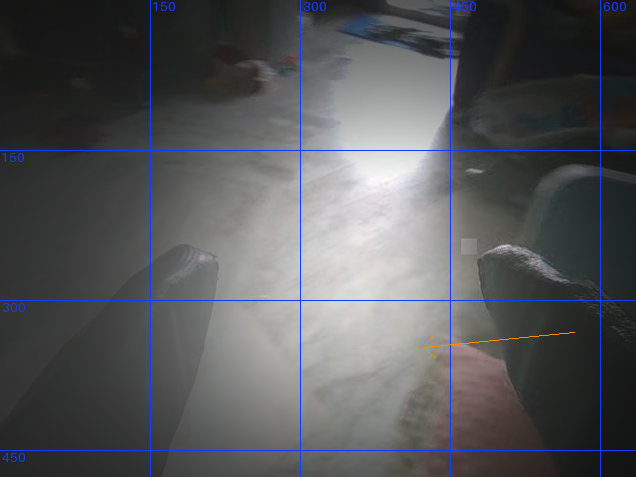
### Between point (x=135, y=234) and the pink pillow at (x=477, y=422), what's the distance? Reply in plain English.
Approximately 0.947 metres.

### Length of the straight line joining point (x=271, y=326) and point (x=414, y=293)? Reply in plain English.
approx 0.360 metres

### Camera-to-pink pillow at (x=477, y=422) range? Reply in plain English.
0.388 metres, roughly.

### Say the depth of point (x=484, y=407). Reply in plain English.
Maybe 0.398 metres.

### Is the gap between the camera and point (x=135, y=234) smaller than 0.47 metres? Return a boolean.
false

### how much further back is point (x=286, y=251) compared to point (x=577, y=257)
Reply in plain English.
It's 0.684 metres farther away.

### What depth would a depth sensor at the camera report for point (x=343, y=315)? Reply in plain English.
Roughly 0.948 metres.

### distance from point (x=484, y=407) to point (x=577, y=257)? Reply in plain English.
It's about 0.170 metres.

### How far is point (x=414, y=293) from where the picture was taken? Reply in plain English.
Depth: 1.009 metres.

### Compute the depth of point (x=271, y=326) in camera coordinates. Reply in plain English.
0.915 metres.

